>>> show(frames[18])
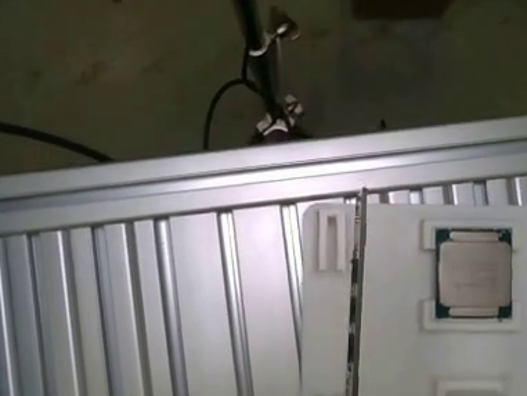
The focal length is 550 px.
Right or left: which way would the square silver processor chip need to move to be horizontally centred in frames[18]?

left

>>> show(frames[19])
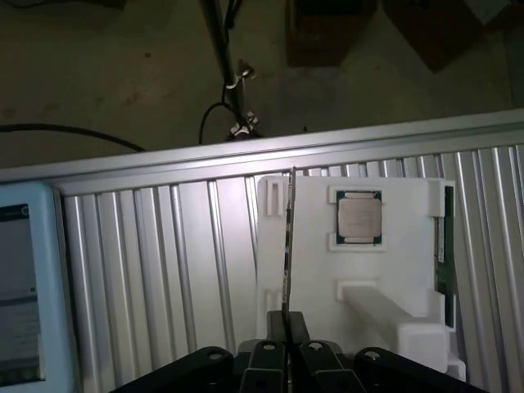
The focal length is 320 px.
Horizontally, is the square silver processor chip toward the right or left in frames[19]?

right

